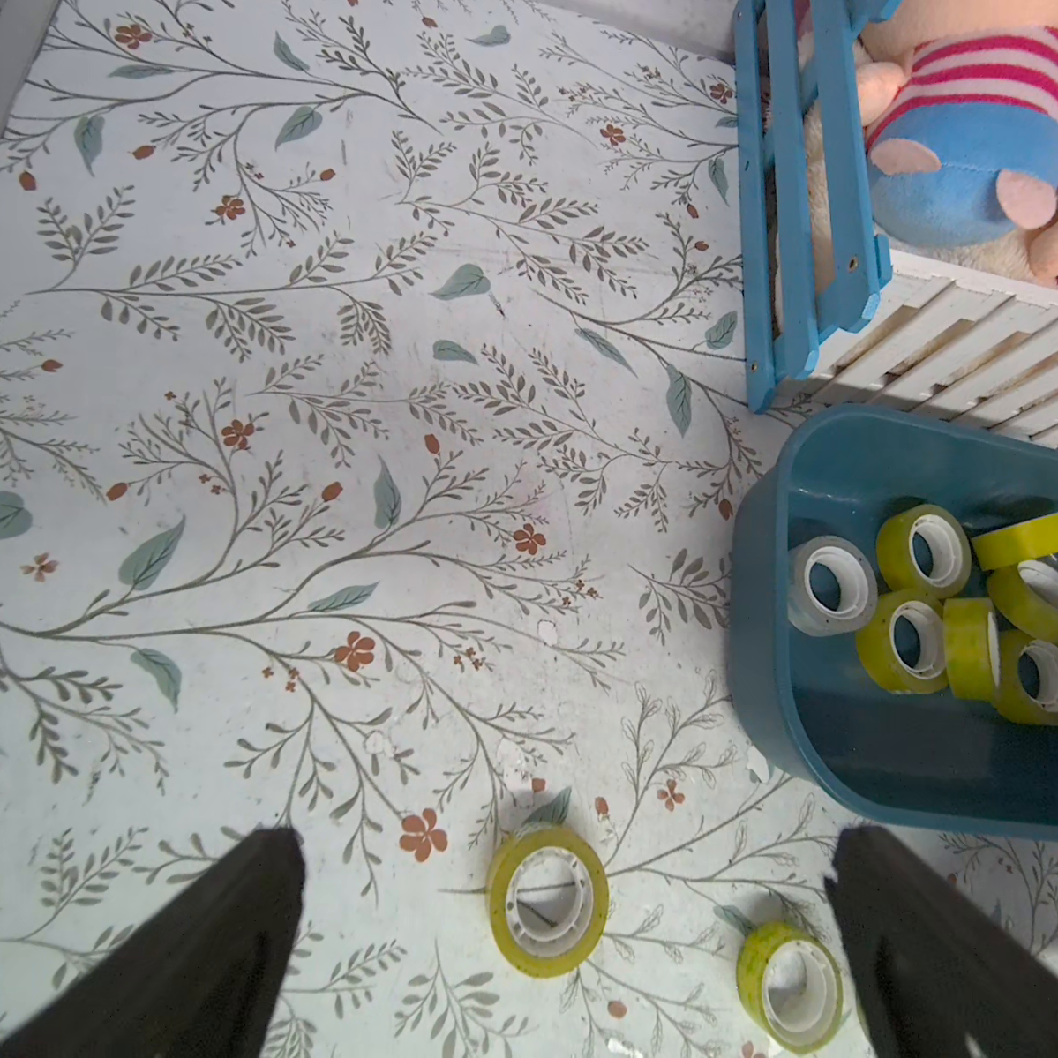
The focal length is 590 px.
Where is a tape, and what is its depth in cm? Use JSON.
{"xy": [545, 887], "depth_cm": 24.7}
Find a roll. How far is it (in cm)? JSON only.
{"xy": [828, 552], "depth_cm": 30.7}
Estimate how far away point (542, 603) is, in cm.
27.8
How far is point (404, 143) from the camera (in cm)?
32.1
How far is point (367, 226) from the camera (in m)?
0.304
